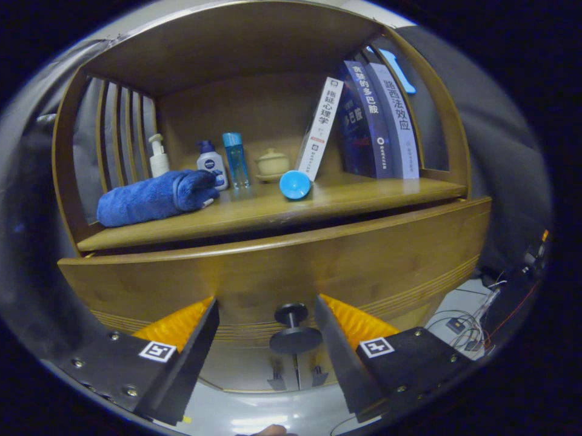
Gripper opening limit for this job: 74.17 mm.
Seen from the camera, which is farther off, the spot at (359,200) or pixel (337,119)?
pixel (337,119)

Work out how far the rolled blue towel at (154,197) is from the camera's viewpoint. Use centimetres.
~19.1 cm

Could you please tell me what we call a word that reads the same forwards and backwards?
A palindrome

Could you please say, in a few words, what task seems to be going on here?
Apparently opening or closing a drawer

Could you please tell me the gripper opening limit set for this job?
The gripper opening limit is 74.17 mm.

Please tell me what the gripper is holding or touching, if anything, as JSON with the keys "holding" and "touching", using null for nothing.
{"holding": null, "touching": null}

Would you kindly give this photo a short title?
Gripper Facing a Wooden Cabinet

